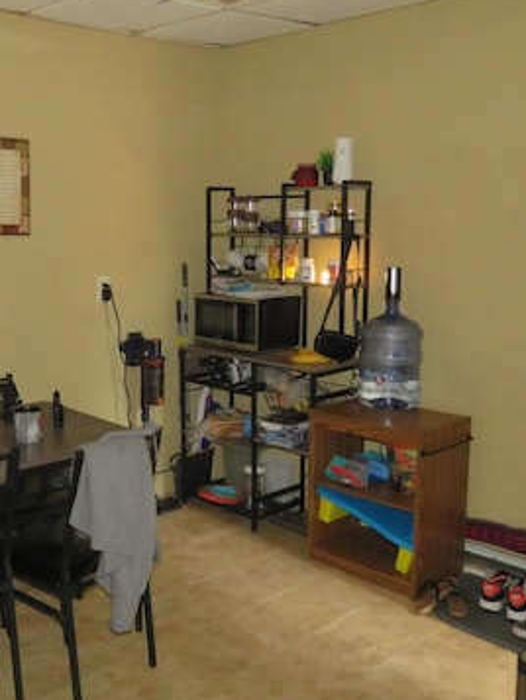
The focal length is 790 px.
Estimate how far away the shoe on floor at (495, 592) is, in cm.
322.5
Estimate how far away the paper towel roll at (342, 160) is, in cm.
371.1
